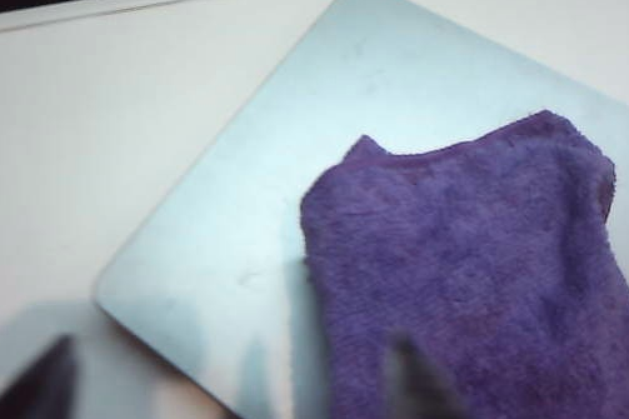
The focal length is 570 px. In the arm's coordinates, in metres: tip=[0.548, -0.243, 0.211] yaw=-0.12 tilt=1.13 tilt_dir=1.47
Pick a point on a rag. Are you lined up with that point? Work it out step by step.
Rag: pixel (477, 263)
Going straight down, the gripper lands: below the picture
Error right in the picture ≈ 0.076 m
Error up in the picture ≈ 0.056 m
Picture right, in the arm's axes = (cos(yaw), sin(yaw)) = (cos(-0.12), sin(-0.12)) = (0.993, -0.120)
Picture up, in the arm's axes = (-sin(yaw), cos(yaw)) = (0.120, 0.993)
Move = error right · picture right + error up · picture up = 0.076 · (0.993, -0.120) + 0.056 · (0.120, 0.993) = (0.082, 0.046) m
Target = tip + move = (0.548, -0.243) + (0.082, 0.046) = (0.630, -0.197) m
Distance to move = √(0.082² + 0.046²) = 0.094 m
Lined up (within 0.02 m)? 0.094 ≥ 0.02, so no
